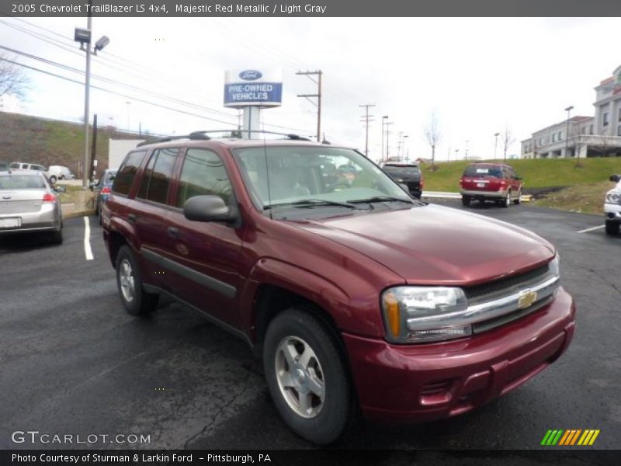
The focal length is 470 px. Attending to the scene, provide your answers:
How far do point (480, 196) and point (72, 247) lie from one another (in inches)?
630

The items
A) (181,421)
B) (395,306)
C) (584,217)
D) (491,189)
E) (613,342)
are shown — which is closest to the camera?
(395,306)

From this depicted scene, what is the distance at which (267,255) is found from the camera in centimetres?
287

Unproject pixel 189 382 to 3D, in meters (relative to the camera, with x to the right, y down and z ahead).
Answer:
(-0.90, 1.11, 3.49)

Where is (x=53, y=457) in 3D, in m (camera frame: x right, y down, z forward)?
(-1.44, 1.25, 2.62)

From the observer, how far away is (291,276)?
2.65m

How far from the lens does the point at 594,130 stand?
234 ft

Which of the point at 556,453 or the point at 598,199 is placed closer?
the point at 556,453

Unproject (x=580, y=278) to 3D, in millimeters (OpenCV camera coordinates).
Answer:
(3837, 646, 6668)

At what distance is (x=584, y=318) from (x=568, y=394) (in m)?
1.94

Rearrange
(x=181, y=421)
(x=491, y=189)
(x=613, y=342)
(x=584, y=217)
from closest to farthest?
(x=181, y=421), (x=613, y=342), (x=584, y=217), (x=491, y=189)

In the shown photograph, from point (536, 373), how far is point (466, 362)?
2.32 feet

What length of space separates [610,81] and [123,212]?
78.7 metres

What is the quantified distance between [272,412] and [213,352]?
1135mm

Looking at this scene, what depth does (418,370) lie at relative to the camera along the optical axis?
220 centimetres

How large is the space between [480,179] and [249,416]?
18.6m

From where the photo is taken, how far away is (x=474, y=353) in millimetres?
2293

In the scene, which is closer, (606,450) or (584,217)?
(606,450)

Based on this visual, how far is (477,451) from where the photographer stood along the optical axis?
2.62m

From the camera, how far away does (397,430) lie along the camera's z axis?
285cm

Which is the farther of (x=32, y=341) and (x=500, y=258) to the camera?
(x=32, y=341)

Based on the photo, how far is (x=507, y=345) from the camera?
2.41 metres

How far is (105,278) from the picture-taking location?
6.81 metres
